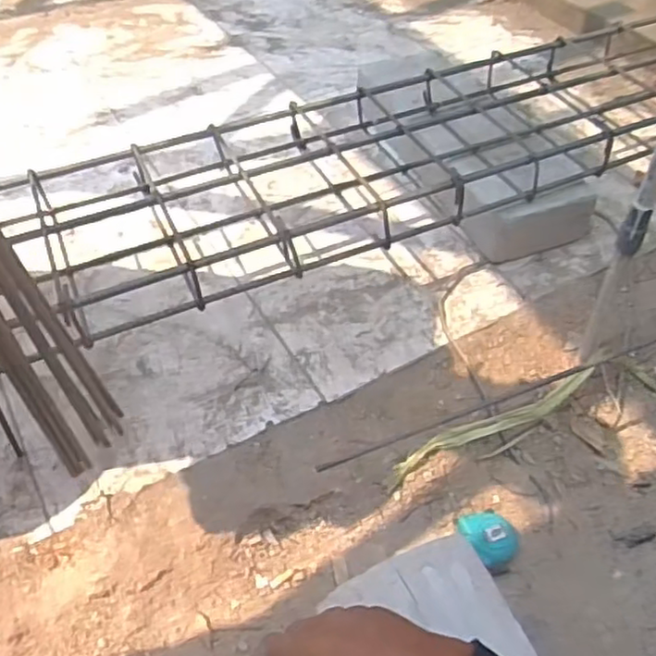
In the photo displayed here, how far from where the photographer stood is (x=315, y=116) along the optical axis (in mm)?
1526

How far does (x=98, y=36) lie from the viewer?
1799 millimetres

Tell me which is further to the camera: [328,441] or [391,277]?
[391,277]

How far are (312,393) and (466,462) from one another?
0.25m

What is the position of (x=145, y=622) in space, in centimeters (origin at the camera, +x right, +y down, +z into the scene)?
(-22.0, 35.6, 80.7)

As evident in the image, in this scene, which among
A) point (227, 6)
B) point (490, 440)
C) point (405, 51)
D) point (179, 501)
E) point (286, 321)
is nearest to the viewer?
point (179, 501)

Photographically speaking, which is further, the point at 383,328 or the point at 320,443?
the point at 383,328

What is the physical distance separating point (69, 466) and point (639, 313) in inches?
36.03

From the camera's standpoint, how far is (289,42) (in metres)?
1.78

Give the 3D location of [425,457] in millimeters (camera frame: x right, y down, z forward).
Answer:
(140, 187, 951)

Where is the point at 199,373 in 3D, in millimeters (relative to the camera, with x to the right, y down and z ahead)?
(-195, 69, 1016)

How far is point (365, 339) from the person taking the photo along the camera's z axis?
1.05m

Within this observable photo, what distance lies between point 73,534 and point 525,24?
173.3cm

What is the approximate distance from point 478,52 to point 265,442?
3.954ft

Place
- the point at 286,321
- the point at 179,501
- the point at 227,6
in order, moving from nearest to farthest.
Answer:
1. the point at 179,501
2. the point at 286,321
3. the point at 227,6

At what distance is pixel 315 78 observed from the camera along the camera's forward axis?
1.63 m

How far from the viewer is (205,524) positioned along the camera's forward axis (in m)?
0.87

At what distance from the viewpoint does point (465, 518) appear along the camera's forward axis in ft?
2.89

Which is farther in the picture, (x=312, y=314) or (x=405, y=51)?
(x=405, y=51)

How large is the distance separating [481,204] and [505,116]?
0.974 feet

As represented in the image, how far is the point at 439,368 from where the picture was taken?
40.57 inches

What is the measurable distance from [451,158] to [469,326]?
1.174ft

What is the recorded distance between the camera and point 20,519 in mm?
858
